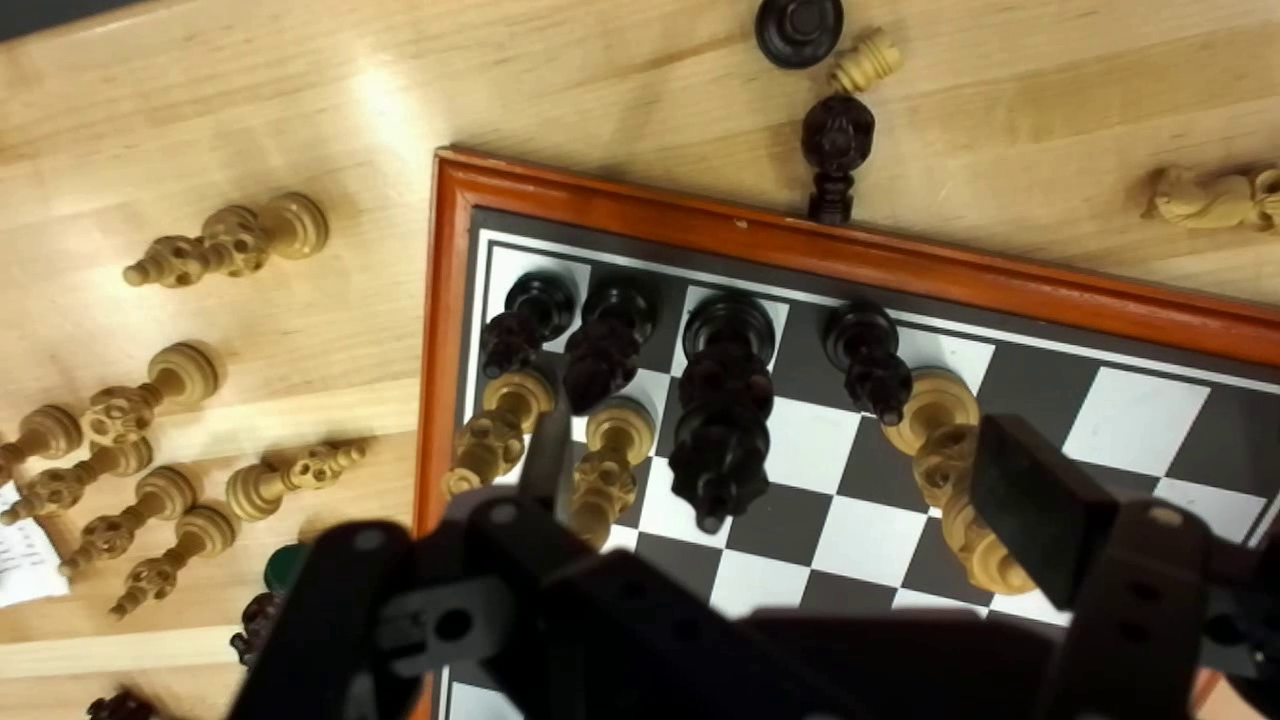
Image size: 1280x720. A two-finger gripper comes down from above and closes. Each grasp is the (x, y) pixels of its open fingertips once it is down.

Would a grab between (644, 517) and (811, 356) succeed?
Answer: Yes

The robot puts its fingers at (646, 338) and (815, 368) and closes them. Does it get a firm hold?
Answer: No

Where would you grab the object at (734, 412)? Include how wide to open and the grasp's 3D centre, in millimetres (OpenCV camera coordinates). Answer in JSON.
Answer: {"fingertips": [[641, 425], [805, 443]], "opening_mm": 48, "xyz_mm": [24, 22, 214]}

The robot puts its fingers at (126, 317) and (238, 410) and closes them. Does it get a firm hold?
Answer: No

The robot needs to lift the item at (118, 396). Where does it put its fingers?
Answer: [[136, 345], [173, 445]]

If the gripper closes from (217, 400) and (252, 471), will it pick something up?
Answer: No

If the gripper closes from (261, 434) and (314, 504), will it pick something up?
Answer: Yes

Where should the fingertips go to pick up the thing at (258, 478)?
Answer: [[291, 430], [323, 499]]

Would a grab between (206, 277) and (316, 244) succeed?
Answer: Yes

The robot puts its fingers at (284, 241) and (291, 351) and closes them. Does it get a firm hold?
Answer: No

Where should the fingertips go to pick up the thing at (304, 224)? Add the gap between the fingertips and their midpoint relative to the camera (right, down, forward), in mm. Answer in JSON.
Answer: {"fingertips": [[225, 192], [273, 295]], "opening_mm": 43, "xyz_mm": [-154, -46, 290]}

